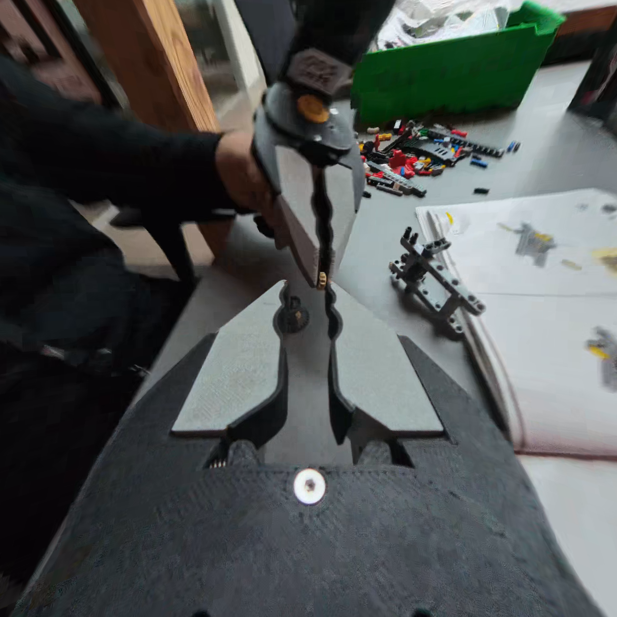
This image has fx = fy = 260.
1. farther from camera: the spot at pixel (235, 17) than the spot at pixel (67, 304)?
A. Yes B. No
A
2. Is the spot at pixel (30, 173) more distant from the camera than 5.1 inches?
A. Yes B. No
A
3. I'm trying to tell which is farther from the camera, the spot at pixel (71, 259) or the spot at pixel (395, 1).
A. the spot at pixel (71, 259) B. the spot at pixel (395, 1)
A
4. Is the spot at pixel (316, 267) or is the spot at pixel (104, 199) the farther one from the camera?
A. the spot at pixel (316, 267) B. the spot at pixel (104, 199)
B
